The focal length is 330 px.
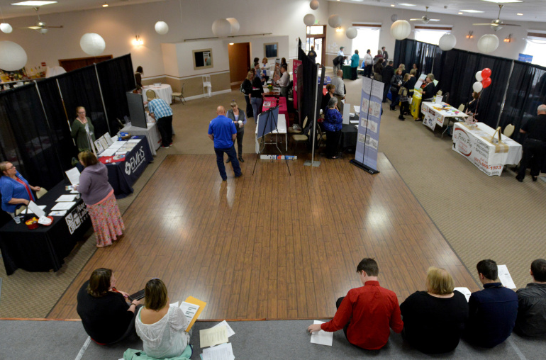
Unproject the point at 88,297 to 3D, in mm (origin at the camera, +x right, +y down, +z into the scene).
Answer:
(-1453, 933, 2652)

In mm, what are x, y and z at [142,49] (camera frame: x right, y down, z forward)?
(-4914, -4896, 12514)

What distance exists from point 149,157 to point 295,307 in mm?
5174

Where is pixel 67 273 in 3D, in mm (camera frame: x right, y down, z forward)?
(-2637, 1194, 4298)

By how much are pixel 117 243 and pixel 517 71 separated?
882 centimetres

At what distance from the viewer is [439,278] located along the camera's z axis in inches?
95.9

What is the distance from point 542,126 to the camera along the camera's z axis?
20.2 ft

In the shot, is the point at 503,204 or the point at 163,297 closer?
the point at 163,297

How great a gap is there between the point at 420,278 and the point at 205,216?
325 centimetres

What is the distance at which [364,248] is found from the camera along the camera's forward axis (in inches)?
182

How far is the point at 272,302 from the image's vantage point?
12.3 feet

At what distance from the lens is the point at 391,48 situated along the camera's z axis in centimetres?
1732

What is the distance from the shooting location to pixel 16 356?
2.88 metres

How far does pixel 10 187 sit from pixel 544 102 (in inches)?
367

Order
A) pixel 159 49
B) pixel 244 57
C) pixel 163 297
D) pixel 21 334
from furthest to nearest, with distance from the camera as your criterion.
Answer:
pixel 244 57 → pixel 159 49 → pixel 21 334 → pixel 163 297

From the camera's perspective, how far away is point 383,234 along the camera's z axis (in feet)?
16.2

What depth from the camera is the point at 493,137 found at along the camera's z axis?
6.83 meters

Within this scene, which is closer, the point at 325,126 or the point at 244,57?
the point at 325,126

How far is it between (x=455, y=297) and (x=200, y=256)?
10.1 ft

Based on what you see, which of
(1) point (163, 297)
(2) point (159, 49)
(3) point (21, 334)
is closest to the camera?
(1) point (163, 297)

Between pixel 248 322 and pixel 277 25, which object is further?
pixel 277 25

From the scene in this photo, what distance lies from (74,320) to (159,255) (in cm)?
140

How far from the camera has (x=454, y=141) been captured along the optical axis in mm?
7990
